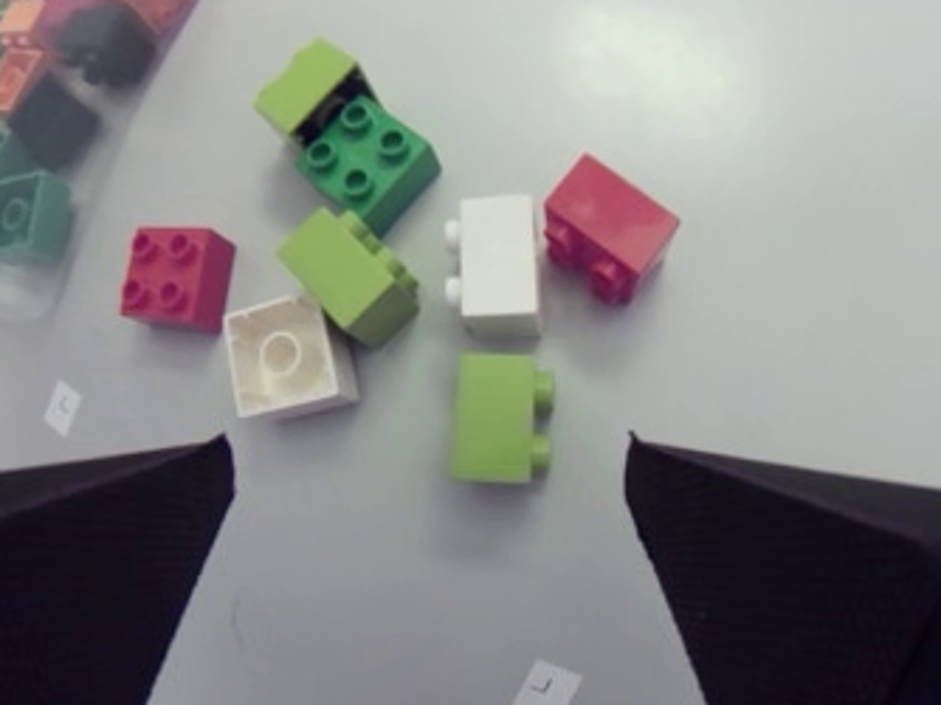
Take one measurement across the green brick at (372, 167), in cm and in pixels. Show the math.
Actual span ≈ 3.7 cm
Endpoints: (326, 126), (413, 202)
Span in the image = √((413 − 326)² + (202 − 126)²) = 116 px
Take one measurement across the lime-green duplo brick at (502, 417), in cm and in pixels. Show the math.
Actual span ≈ 3.0 cm
Endpoints: (500, 479), (506, 355)
Span in the image = √((506 − 500)² + (479 − 355)²) = 124 px
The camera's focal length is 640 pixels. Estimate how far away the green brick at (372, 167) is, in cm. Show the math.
Distance = focal length × actual span / span in the image = 640 × 3.7 / 116 = 20.4 cm
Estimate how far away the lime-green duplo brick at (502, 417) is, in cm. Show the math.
Distance = focal length × actual span / span in the image = 640 × 3.0 / 124 = 15.5 cm
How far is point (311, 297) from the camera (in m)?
0.18
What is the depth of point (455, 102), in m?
0.21
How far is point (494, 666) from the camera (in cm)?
16.4
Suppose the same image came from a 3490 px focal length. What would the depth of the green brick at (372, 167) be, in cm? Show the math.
Distance = focal length × actual span / span in the image = 3490 × 3.7 / 116 = 111.3 cm
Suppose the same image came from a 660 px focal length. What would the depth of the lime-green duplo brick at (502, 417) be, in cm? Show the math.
Distance = focal length × actual span / span in the image = 660 × 3.0 / 124 = 16.0 cm
